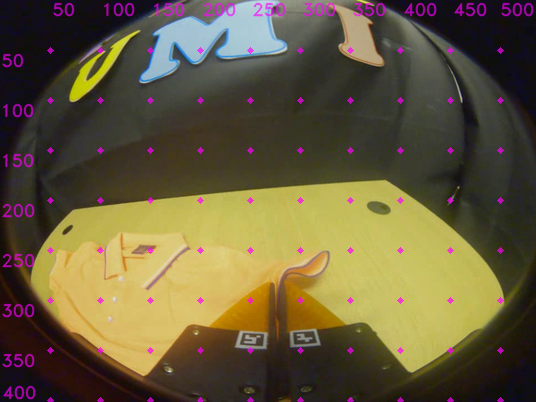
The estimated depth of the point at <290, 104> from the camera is 0.326 m.
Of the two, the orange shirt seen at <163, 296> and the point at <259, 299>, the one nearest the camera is the point at <259, 299>.
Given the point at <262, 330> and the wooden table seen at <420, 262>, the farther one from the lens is the wooden table seen at <420, 262>.
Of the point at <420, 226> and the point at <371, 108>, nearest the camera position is the point at <420, 226>.
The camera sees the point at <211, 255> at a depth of 0.228 m.
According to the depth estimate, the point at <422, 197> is 0.407 m from the camera.
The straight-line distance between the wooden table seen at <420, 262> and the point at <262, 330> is 0.260 m.
